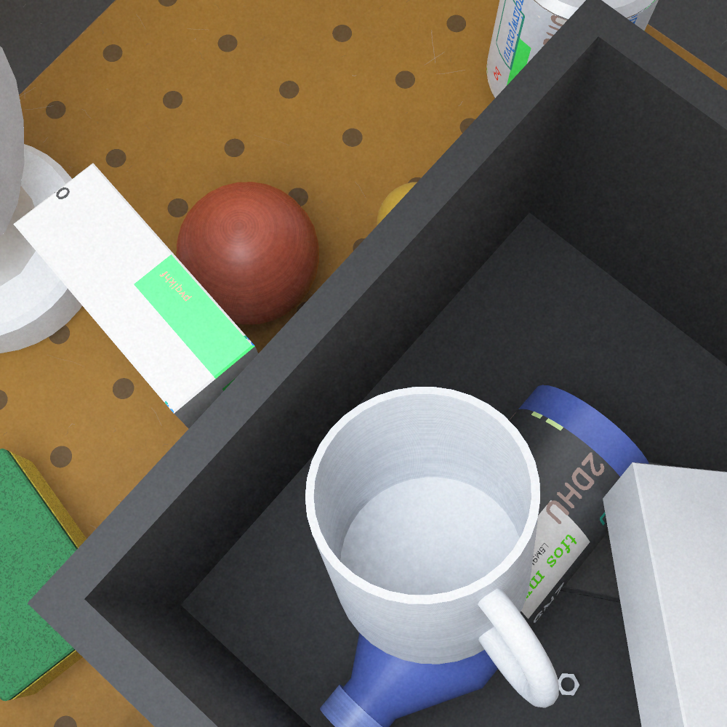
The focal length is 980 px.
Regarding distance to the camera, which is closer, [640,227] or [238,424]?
[238,424]

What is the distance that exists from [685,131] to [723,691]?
0.682 feet

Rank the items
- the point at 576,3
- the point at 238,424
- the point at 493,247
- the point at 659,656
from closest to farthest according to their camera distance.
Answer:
the point at 238,424 < the point at 659,656 < the point at 576,3 < the point at 493,247

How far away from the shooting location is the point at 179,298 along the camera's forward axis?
353mm

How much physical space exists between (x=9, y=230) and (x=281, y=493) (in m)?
0.183

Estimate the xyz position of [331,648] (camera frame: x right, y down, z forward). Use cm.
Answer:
(-1.5, 13.8, 47.7)

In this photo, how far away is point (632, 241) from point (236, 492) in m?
0.226

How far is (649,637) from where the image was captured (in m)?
0.370

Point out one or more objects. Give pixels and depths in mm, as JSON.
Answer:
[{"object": "sponge", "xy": [24, 571], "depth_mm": 451}, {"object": "ball", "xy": [250, 250], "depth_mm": 458}]

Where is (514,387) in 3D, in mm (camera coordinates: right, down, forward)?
(78, 13, 508)

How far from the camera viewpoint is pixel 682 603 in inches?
14.40

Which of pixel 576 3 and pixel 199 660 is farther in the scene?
pixel 576 3

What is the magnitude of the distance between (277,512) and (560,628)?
15.0cm

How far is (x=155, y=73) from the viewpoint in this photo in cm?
55.8

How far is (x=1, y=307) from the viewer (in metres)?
0.487

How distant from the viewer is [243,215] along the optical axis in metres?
0.460

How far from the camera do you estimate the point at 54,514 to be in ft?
1.526

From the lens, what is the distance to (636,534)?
15.36 inches
